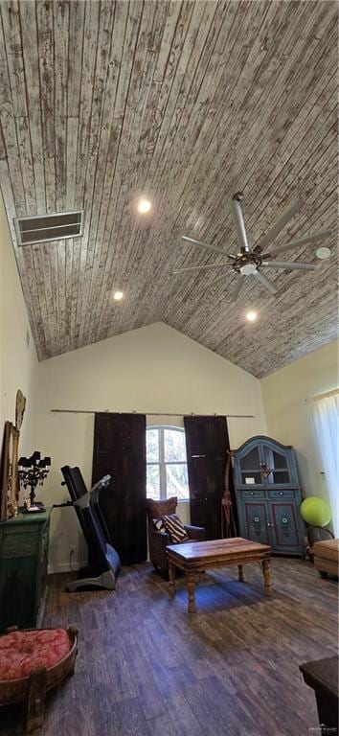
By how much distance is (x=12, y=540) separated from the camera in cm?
299

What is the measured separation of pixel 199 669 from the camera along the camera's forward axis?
2467 millimetres

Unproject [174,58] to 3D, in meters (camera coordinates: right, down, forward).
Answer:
(0.04, -2.14, 2.22)

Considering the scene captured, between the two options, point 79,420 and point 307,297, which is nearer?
point 307,297

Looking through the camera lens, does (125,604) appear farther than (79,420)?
No

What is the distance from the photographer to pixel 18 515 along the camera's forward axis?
142 inches

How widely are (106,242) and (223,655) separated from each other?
13.5 ft

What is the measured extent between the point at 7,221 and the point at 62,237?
1.83 ft

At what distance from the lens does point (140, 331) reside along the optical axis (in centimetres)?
679

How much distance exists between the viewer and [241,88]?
8.39 feet

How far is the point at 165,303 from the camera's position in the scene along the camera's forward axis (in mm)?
6066

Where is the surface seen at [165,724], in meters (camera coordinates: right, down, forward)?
(-0.03, 2.15, 1.94)

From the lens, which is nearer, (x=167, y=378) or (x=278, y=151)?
(x=278, y=151)

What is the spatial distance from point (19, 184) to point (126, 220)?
1.20 meters

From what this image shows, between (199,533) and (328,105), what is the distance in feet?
17.8

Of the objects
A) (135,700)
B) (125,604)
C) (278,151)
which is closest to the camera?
(135,700)

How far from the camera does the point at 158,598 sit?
12.9 ft

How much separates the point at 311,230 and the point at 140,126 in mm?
2477

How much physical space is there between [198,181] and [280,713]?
4.35m

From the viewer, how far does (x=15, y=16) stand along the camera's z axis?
1.73m

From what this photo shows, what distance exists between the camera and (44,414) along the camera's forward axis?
18.5 ft

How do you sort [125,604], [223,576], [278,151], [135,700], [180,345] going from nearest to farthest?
[135,700], [278,151], [125,604], [223,576], [180,345]

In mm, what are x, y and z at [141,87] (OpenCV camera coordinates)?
(-203, -2009, 2299)
